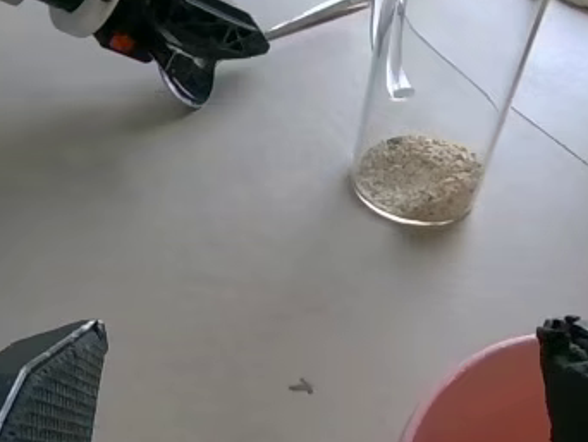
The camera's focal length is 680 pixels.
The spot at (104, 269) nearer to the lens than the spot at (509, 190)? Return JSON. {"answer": true}
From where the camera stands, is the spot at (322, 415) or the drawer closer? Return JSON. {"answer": null}
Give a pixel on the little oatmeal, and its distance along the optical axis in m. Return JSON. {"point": [418, 176], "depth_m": 0.298}
